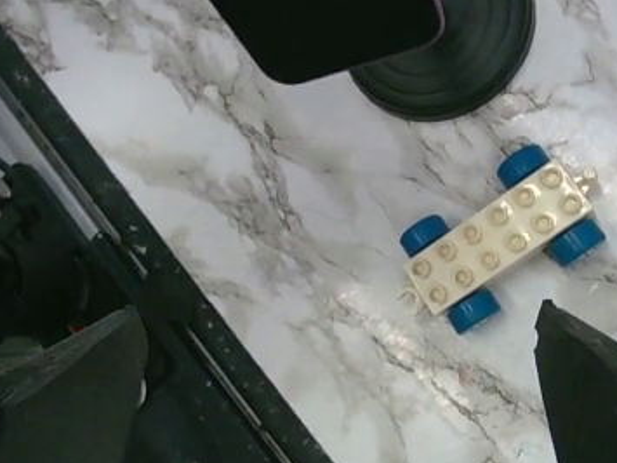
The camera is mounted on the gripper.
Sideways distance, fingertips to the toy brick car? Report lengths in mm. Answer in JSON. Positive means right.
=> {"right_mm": 95}
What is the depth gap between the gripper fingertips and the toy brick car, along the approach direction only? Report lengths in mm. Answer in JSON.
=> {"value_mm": 144}
